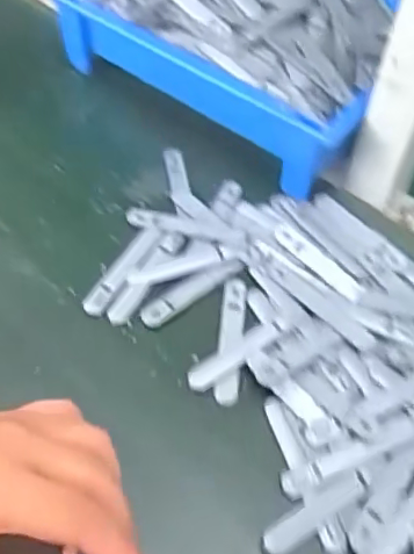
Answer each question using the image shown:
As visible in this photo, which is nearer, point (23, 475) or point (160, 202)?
point (23, 475)

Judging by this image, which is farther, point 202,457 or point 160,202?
point 160,202

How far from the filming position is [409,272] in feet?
1.634

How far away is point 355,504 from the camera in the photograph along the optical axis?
40.3 cm

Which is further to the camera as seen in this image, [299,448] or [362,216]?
[362,216]

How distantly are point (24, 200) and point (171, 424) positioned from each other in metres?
0.229

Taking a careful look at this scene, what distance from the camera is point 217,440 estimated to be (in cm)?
42.5

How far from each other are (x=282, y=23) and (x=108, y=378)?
13.10 inches

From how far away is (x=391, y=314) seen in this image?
474 millimetres

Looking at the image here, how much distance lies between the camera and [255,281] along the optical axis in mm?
497

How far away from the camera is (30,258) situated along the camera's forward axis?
0.502 m

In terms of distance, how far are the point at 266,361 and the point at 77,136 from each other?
0.915 feet

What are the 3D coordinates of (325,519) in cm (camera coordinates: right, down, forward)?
(7.0, 14.1, 39.8)

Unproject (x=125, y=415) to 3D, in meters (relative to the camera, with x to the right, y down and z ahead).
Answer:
(-0.053, 0.088, 0.434)

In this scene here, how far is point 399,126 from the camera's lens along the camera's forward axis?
0.495 metres

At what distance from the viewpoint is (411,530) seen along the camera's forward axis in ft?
1.289

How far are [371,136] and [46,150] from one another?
28.1 cm

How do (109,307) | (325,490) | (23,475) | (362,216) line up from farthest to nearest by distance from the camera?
(362,216), (109,307), (325,490), (23,475)

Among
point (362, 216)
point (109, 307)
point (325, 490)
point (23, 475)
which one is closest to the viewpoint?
point (23, 475)

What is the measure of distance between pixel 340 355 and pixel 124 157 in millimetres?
254

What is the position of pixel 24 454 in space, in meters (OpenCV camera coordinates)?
(-0.088, 0.084, 0.324)

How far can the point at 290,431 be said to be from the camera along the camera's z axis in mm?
427

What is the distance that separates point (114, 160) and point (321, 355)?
0.820ft
